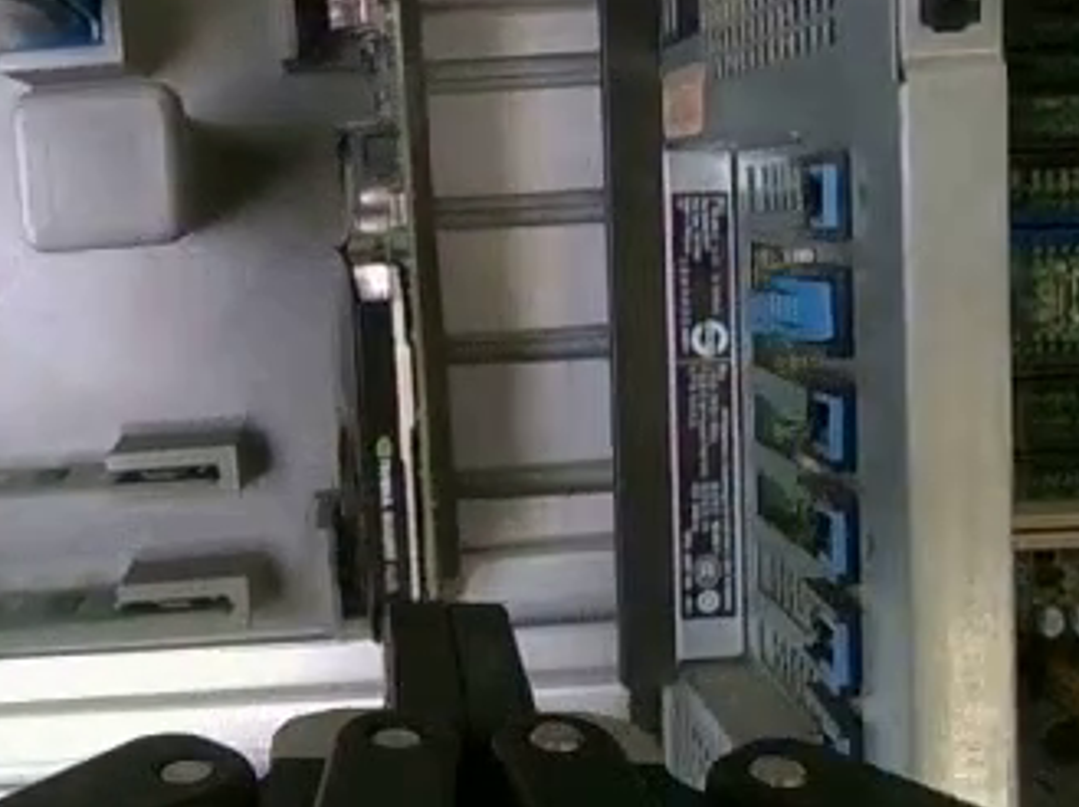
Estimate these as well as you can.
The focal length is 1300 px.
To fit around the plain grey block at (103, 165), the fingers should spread 0.030m.
